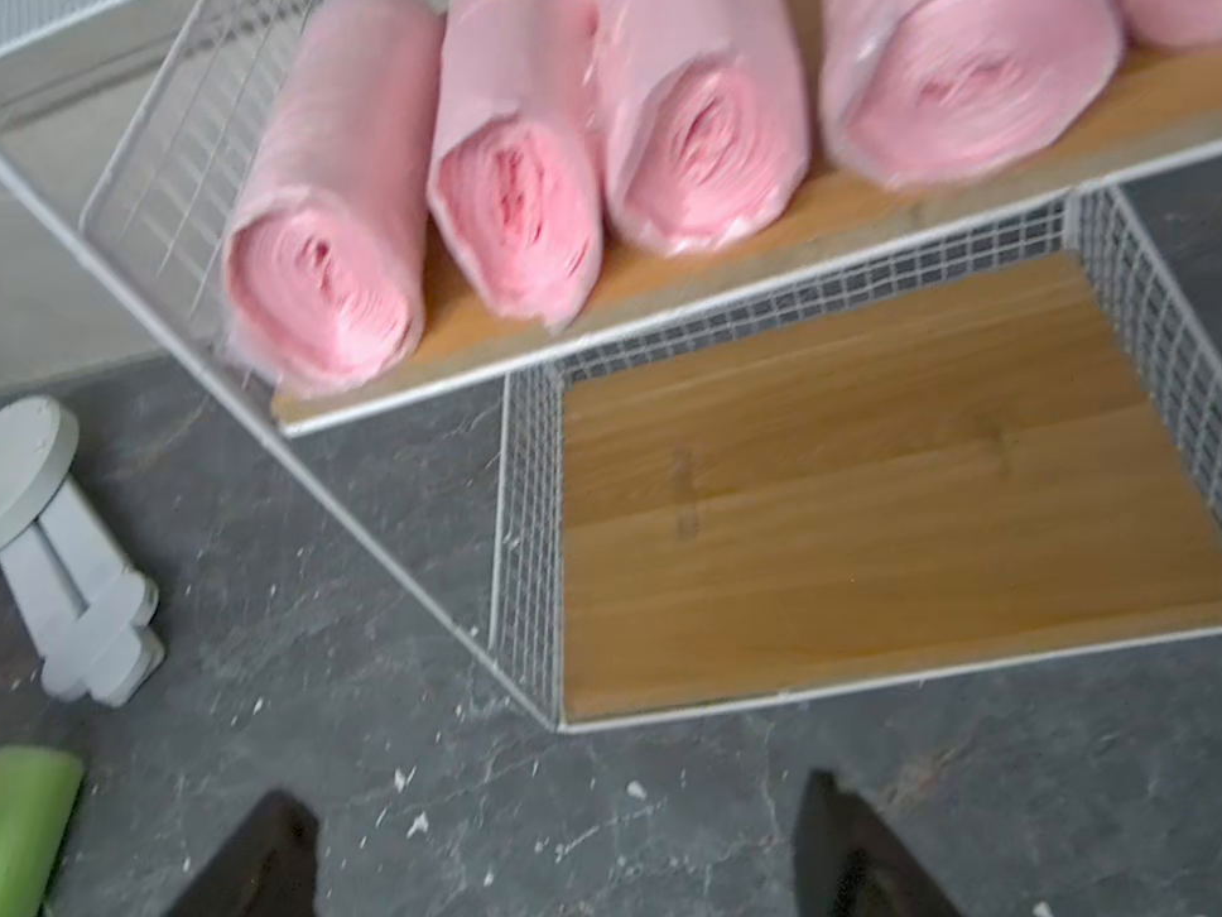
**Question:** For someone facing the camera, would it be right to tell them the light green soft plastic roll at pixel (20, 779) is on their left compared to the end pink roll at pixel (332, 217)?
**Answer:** no

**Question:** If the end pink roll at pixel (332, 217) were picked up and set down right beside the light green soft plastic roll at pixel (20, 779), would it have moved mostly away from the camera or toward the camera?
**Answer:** away from the camera

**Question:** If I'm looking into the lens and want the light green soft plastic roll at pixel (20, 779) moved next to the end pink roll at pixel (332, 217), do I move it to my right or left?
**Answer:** left

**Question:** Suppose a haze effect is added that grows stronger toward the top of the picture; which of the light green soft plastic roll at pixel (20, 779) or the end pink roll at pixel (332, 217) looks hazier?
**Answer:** the end pink roll

